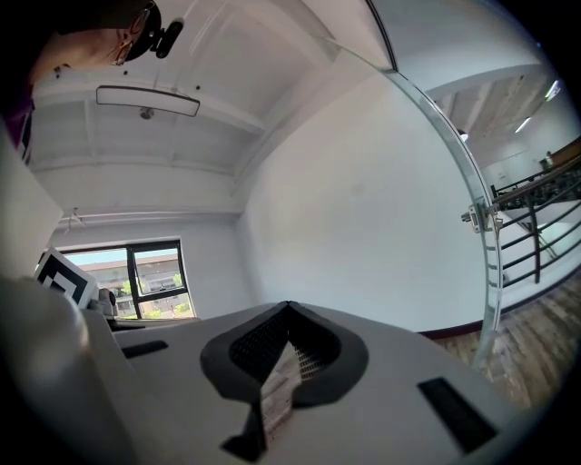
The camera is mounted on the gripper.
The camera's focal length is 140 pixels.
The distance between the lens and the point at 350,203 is 1150 millimeters.
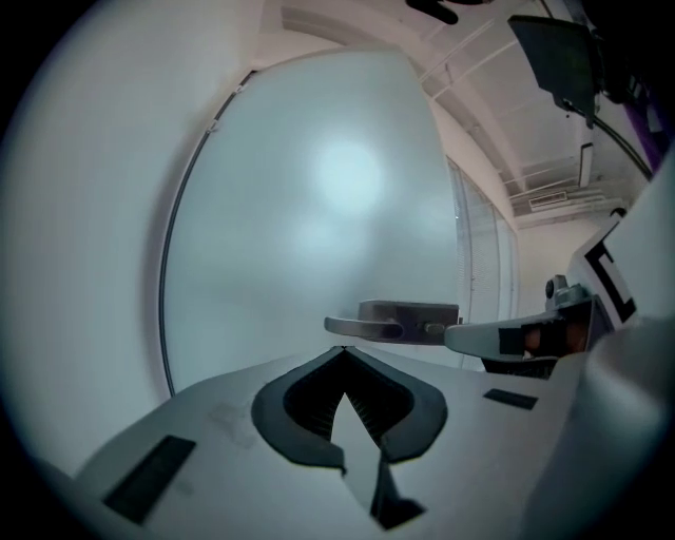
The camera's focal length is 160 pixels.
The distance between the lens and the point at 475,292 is 1228 millimeters.
